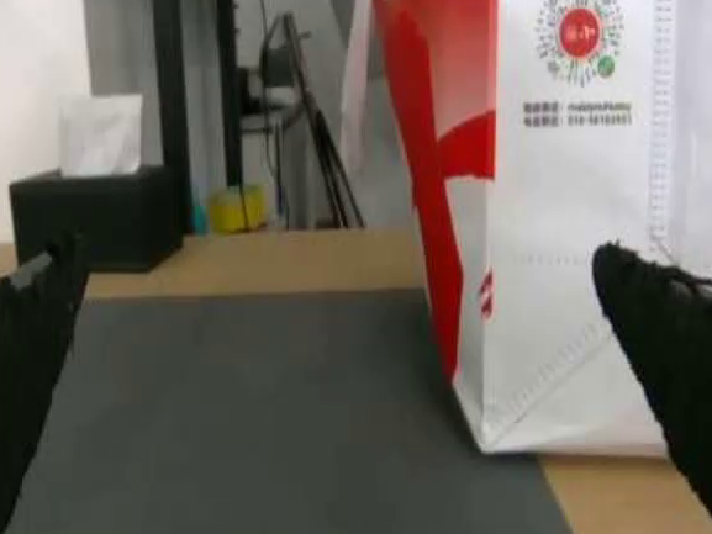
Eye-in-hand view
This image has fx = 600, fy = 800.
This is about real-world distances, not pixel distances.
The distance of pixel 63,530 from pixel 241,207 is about 85.5 centimetres.
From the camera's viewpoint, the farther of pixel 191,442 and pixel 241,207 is pixel 241,207.
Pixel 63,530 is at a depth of 34.7 centimetres.
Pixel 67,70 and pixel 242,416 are 66.9 centimetres apart.
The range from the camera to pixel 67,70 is 91.0 centimetres.
